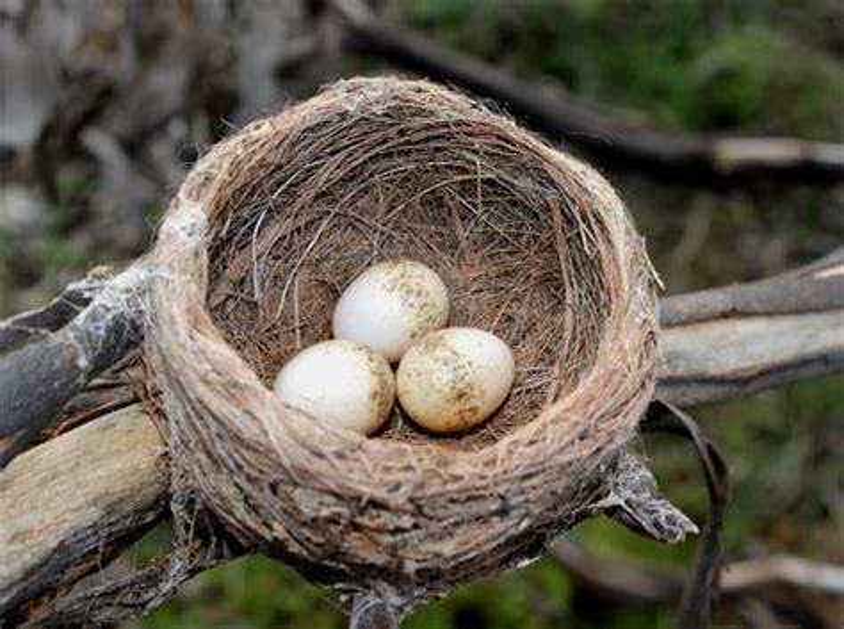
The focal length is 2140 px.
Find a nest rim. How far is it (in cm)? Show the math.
Position in the image: (383, 460)
Edges: (155, 367), (625, 442)
Size in pixels = sqrt((625 - 155)^2 + (442 - 367)^2) = 476 px
Physical size: about 6.6 cm
Distance from the camera = focal length * physical size / size in pixels = 2140 * 6.6 / 476 = 29.7 cm
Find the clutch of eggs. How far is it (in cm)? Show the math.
Position in the image: (408, 337)
Edges: (282, 369), (511, 357)
Size in pixels = sqrt((511 - 282)^2 + (369 - 357)^2) = 229 px
Physical size: about 3.9 cm
Distance from the camera = focal length * physical size / size in pixels = 2140 * 3.9 / 229 = 36.4 cm
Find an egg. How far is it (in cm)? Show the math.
Position in the image: (392, 307)
Edges: (333, 328), (446, 289)
Size in pixels = sqrt((446 - 333)^2 + (328 - 289)^2) = 120 px
Physical size: about 2.1 cm
Distance from the camera = focal length * physical size / size in pixels = 2140 * 2.1 / 120 = 37.5 cm
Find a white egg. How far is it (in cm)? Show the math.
Position in the image: (339, 385)
Edges: (280, 373), (394, 398)
Size in pixels = sqrt((394 - 280)^2 + (398 - 373)^2) = 117 px
Physical size: about 1.9 cm
Distance from the camera = focal length * physical size / size in pixels = 2140 * 1.9 / 117 = 34.8 cm
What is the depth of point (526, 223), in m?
0.375
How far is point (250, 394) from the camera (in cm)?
29.6
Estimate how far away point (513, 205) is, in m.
0.375
